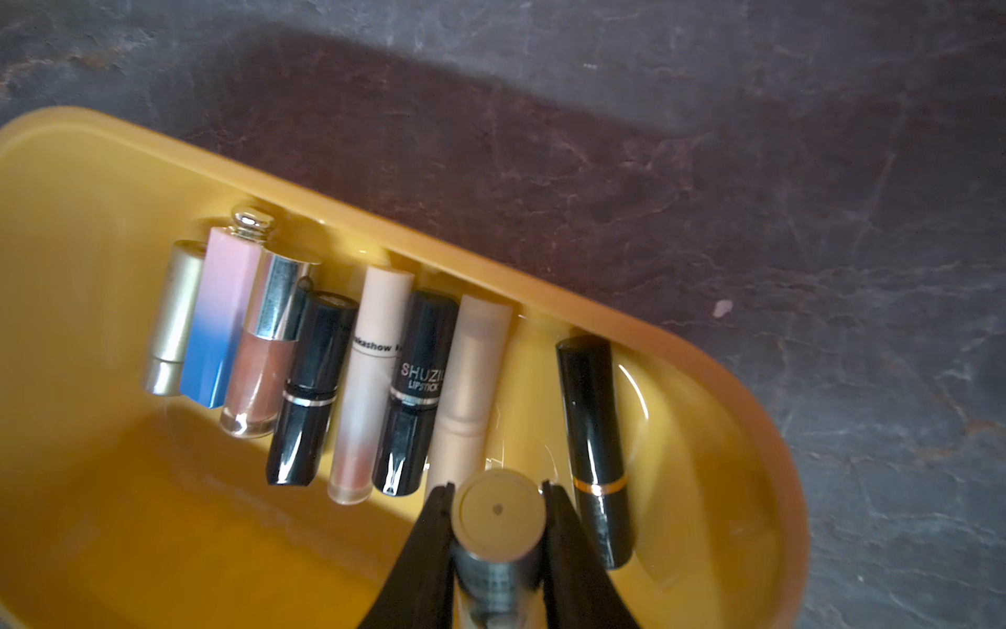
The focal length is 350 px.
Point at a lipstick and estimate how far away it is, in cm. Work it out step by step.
Pixel: (584, 352)
Edges: (569, 456), (621, 449)
Apparent size = √((621 − 569)² + (456 − 449)²) = 52 px
True size ≈ 1.9 cm
Depth = focal length × true size ÷ apparent size = 350 × 1.9 ÷ 52 = 12.8 cm
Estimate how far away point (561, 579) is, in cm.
6.7
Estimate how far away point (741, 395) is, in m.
0.07
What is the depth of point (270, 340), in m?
0.14
